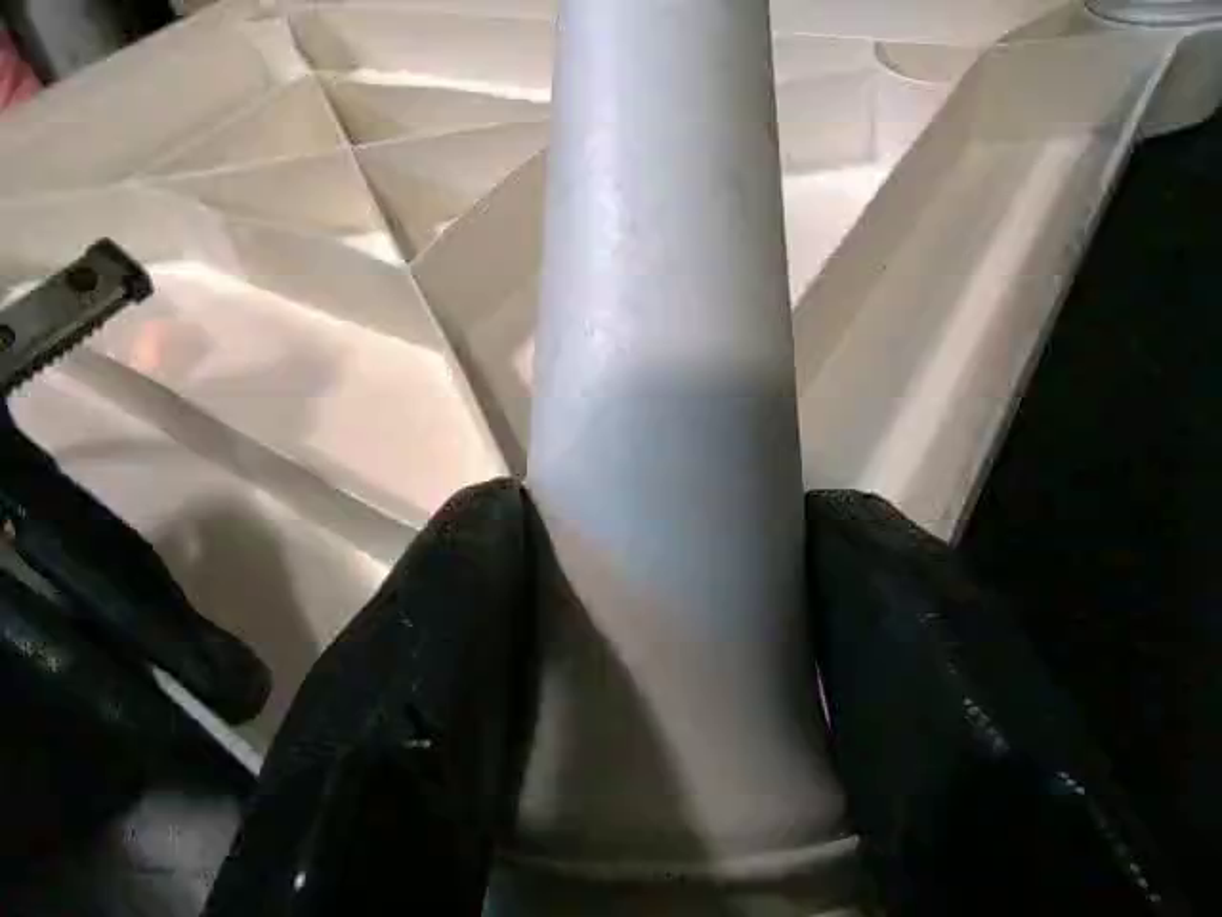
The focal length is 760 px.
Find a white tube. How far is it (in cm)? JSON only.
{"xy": [676, 765], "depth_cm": 8.6}
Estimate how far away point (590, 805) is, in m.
0.087
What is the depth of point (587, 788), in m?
0.088
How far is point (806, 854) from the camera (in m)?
0.086
